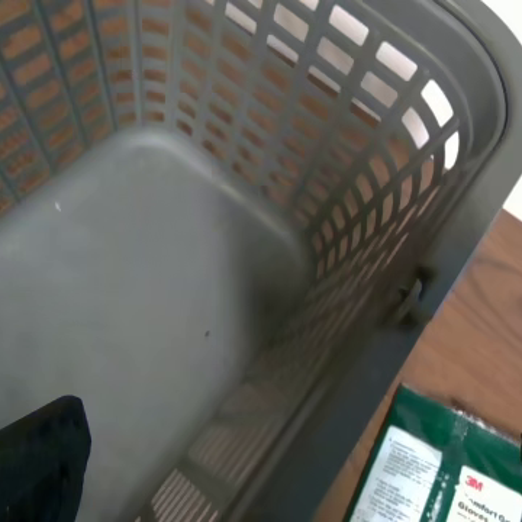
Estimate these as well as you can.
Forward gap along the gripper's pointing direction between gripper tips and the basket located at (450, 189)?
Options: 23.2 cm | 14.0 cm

14.0 cm

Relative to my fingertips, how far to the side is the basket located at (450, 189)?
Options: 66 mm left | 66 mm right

66 mm right

